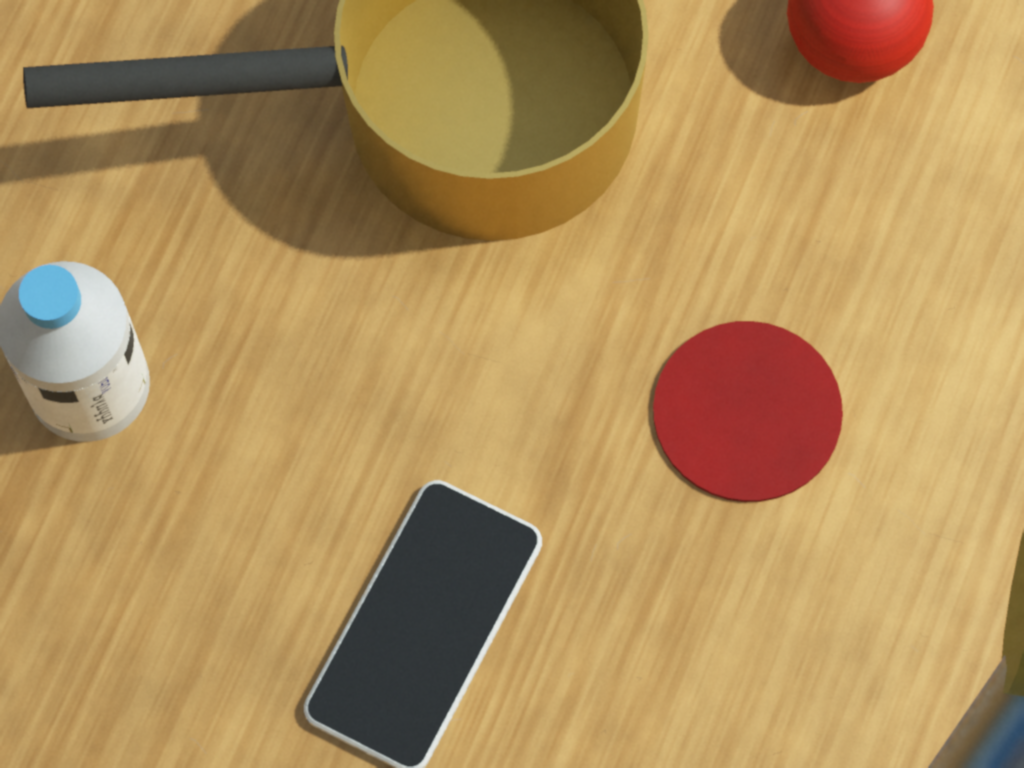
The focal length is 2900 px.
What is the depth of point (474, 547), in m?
1.561
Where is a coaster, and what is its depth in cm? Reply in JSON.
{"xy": [747, 411], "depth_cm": 159.0}
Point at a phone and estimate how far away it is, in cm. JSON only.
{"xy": [423, 626], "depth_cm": 154.7}
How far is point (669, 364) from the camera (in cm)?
159.9
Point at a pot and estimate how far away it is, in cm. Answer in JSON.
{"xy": [439, 101], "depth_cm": 165.2}
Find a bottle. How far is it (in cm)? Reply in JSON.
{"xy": [74, 351], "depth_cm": 148.9}
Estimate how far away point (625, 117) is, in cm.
156.3
